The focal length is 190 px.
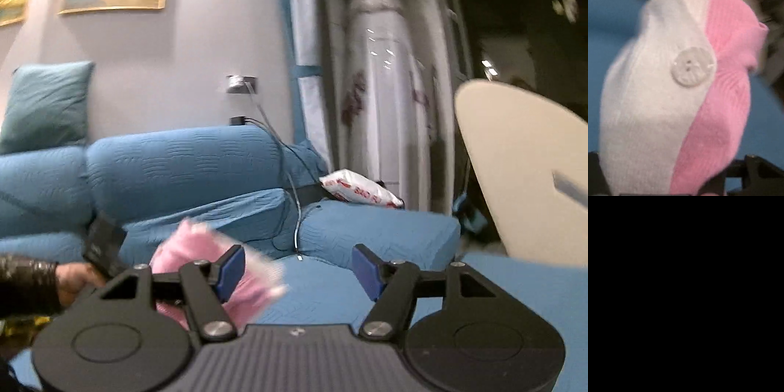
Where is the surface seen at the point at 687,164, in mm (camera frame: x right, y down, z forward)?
(1, 29, 78)

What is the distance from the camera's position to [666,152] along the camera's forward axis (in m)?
0.08

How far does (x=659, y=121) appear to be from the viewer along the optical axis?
0.08 m

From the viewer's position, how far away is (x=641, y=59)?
0.260ft

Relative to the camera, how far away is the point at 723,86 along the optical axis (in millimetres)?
82

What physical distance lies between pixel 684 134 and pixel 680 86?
0.02m

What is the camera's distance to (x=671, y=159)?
0.251ft

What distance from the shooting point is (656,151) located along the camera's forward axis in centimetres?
7.6

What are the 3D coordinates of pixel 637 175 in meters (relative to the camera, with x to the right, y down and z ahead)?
(-0.021, 0.034, 0.075)

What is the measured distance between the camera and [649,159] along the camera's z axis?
76 millimetres

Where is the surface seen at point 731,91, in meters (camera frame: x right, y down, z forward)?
(0.021, -0.003, 0.084)

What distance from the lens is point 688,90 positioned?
0.255 feet

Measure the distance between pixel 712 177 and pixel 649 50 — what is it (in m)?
0.06

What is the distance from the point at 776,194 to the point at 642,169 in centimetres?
5.7

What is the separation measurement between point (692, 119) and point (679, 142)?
0.01m

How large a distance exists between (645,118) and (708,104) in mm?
27

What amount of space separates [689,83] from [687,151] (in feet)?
0.10

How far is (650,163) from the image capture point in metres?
0.08
